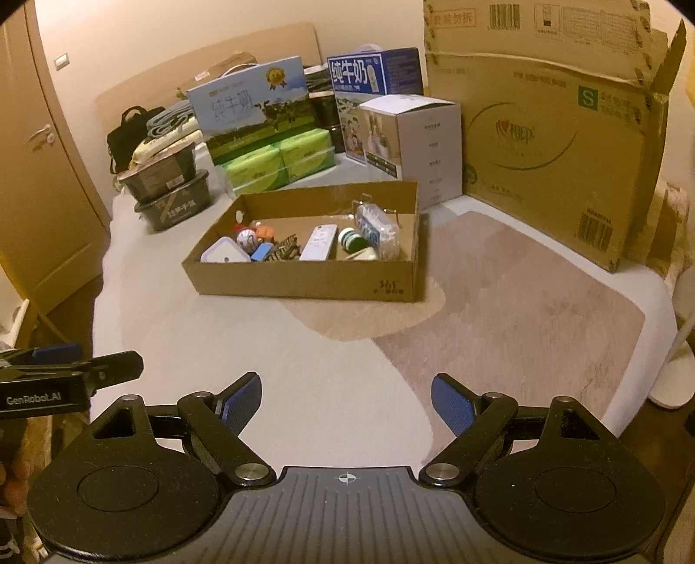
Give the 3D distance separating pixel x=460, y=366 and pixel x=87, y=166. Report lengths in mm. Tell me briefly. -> As the crow flies, pixel x=460, y=366 to pixel x=87, y=166 is 2006 millimetres.
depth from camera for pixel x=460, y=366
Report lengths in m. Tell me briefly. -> Looking through the camera, pixel x=460, y=366 is about 0.325 metres away.
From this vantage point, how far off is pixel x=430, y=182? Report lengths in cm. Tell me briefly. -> Seen from the camera, pixel x=430, y=182 lies at a depth of 52.5 centimetres.
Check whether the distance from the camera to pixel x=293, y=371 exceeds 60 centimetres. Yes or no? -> No
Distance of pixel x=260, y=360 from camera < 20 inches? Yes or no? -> Yes
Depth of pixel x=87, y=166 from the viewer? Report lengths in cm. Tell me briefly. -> Pixel x=87, y=166 is at a depth of 126.5 centimetres.
